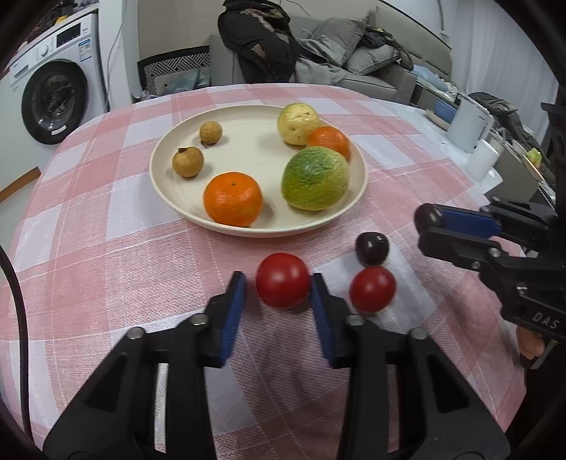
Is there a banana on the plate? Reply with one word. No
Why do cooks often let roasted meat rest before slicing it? Resting helps the meat keep more of its juices when it is cut.
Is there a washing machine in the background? Yes, a white washing machine with a dark round door is in the background.
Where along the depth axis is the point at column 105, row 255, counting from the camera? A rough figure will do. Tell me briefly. 13 centimetres.
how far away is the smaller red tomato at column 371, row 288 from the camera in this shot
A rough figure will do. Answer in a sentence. The depth is 11 centimetres.
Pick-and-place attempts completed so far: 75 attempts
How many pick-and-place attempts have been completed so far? So far, 75 attempts have been completed.
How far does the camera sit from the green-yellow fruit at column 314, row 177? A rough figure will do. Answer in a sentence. It's about 14 centimetres away.
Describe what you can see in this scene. A table with a pink and white checked cloth holds a pale plate of round fruits in yellow, orange and green. Black gripper fingers are around a red round fruit in front of the plate, with another red one and a dark one nearby. A second black gripper reaches in from the right, and a sofa piled with bags and cloth is in the background.
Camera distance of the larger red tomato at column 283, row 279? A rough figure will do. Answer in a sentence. I'd say 11 centimetres.
